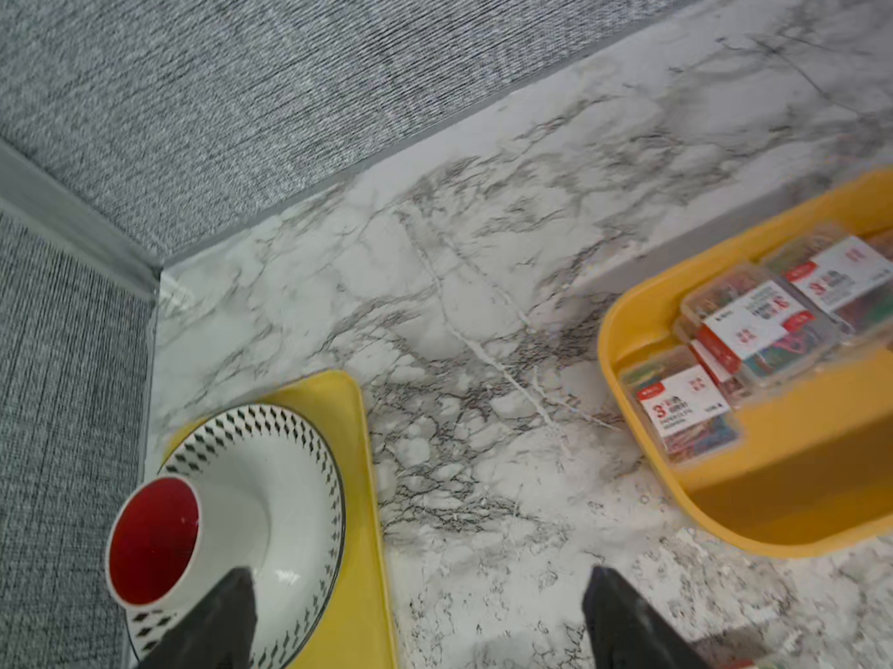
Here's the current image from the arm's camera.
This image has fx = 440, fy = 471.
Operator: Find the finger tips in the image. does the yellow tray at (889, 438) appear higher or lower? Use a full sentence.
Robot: The yellow tray at (889, 438) is higher in the image.
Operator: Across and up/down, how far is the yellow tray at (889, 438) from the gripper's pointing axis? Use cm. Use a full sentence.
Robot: The gripper should go 28.8 cm to the right and 7.9 cm down.
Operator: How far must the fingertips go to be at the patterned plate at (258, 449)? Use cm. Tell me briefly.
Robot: Estimated at 32.5 cm.
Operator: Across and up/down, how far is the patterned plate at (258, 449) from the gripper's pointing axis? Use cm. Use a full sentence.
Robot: It's 13.7 cm to the left and 16.7 cm down in the gripper's frame.
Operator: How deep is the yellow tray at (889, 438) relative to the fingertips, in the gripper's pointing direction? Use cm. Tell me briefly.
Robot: Approximately 14.7 cm.
